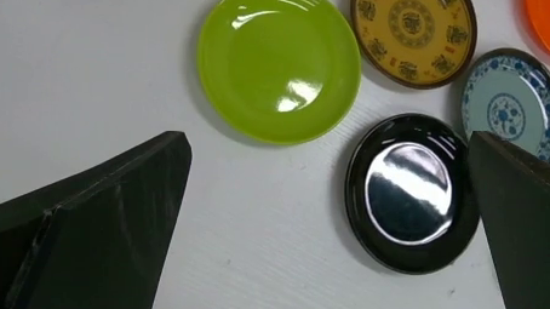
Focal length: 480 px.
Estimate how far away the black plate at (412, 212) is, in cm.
44.7
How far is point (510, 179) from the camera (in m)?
0.116
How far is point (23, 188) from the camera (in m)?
0.345
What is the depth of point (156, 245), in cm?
12.5
